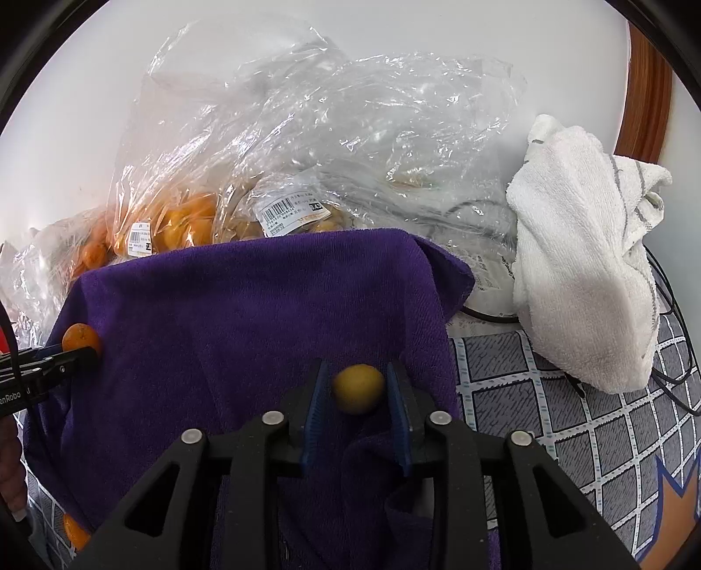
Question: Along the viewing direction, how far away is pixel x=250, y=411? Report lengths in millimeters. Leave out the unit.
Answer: 127

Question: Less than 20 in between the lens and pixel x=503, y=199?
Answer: Yes.

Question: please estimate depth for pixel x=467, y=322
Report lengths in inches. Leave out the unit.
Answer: 6.3

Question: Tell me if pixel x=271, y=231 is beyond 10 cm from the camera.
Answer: Yes.

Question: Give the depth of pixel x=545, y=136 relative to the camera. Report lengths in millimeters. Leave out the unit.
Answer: 209

